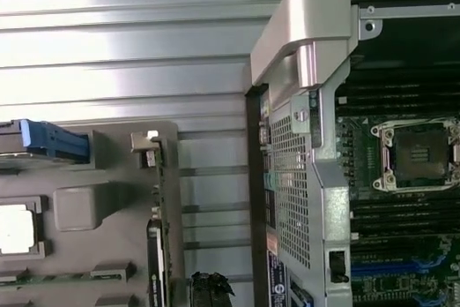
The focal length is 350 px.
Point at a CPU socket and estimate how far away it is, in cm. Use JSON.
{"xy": [424, 158], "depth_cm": 35.8}
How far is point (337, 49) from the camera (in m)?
0.21
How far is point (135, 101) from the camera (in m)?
0.37
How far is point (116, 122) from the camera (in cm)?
37.2
